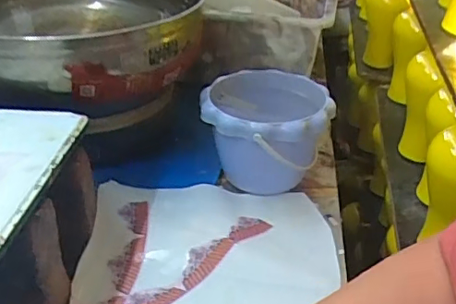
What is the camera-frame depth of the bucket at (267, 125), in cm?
66.3
